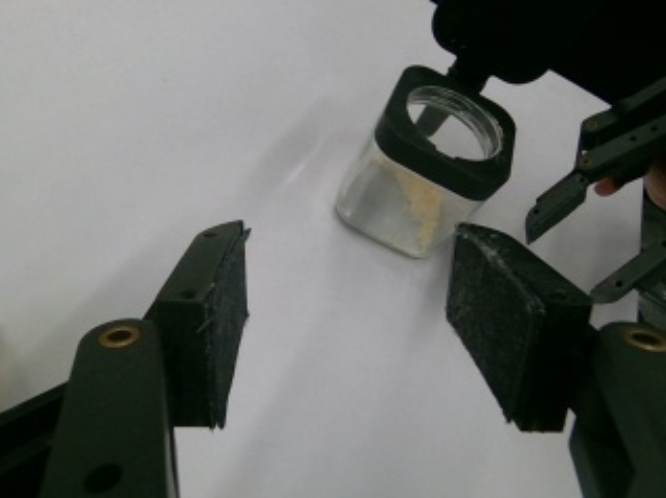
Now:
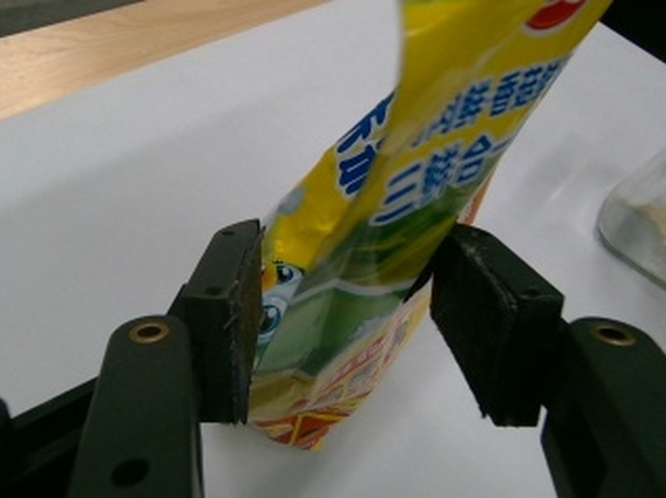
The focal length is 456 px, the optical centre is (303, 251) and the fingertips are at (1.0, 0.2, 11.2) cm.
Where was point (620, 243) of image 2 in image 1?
[360, 217]
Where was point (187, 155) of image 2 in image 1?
out of view
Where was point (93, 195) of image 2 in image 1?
out of view
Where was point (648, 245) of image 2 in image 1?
[389, 214]
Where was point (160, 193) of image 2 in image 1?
out of view
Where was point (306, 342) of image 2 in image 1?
out of view
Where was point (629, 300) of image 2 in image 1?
[368, 276]
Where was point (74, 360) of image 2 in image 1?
out of view
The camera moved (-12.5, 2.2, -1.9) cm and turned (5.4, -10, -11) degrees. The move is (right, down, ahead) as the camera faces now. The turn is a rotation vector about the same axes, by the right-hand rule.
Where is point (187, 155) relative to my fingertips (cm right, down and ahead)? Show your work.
Same point in image 1: out of view, so can't triangulate
Estimated depth ≈ 25.5 cm
Right of the camera = (x - centre x) * depth / focal length = (187 - 303) * 25.5 / 456 = -6.5 cm
Down from the camera = (y - centre y) * depth / focal length = (155 - 251) * 25.5 / 456 = -5.4 cm
Offset = (right, down, depth) - fingertips = (-6.5, -5.4, 25.5) - (1.0, 0.2, 11.2) = (-7.5, -5.6, 14.3) cm
Would the fingertips close on that exact spot? no
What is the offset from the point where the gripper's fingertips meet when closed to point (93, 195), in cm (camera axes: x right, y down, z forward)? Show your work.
Same point in image 1: out of view, so can't triangulate
Estimated depth ≈ 22.6 cm
Right of the camera = (x - centre x) * depth / focal length = (93 - 303) * 22.6 / 456 = -10.4 cm
Down from the camera = (y - centre y) * depth / focal length = (195 - 251) * 22.6 / 456 = -2.8 cm
Offset = (right, down, depth) - fingertips = (-10.4, -2.8, 22.6) - (1.0, 0.2, 11.2) = (-11.4, -3.0, 11.4) cm
Would the fingertips close on that exact spot? no
